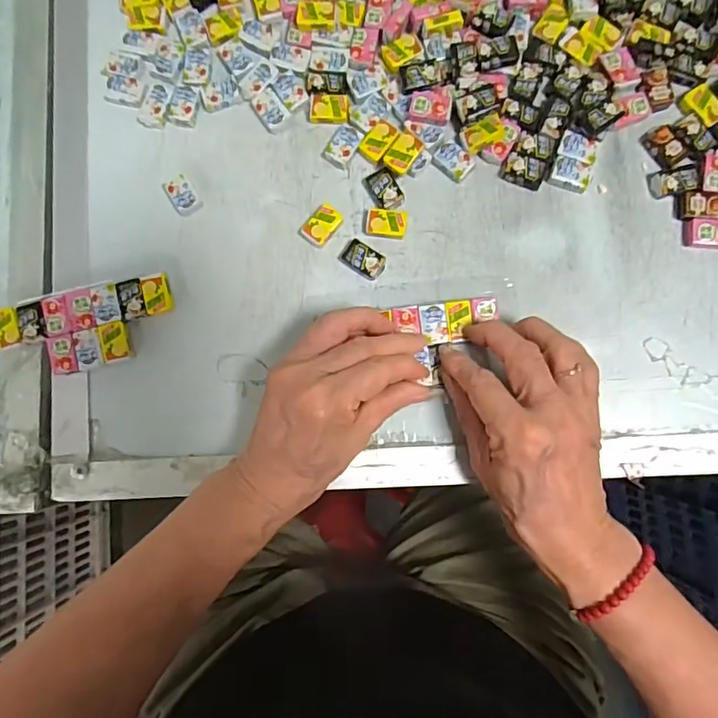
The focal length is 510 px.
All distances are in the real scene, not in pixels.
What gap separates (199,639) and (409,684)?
0.162m

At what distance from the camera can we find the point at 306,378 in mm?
264

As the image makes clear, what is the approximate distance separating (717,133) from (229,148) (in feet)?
1.044

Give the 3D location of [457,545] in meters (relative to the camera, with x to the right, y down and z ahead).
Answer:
(0.083, 0.156, 0.433)

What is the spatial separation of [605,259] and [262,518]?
264mm

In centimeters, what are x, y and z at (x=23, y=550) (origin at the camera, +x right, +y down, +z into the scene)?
(-50.0, 28.5, 76.6)

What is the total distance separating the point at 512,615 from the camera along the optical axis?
39.2 centimetres

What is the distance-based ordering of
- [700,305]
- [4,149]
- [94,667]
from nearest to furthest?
[94,667] → [700,305] → [4,149]

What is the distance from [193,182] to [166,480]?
0.199 meters

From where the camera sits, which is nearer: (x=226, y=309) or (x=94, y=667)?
(x=94, y=667)

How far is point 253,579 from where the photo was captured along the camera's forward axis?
0.424 metres

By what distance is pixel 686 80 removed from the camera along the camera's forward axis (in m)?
0.338

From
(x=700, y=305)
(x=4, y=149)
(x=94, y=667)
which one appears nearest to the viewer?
(x=94, y=667)

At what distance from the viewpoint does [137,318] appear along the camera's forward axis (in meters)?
0.336

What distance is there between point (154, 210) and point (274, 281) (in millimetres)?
97

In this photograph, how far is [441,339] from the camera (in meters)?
0.321

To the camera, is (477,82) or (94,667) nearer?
(94,667)

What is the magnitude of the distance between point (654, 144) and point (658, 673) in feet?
1.009

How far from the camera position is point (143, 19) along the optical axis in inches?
14.06

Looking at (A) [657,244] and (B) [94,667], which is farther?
(A) [657,244]

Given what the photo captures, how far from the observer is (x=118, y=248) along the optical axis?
34.9 centimetres

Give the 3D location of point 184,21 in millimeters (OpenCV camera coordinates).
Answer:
(-120, -233, 355)

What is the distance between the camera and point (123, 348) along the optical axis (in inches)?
13.04
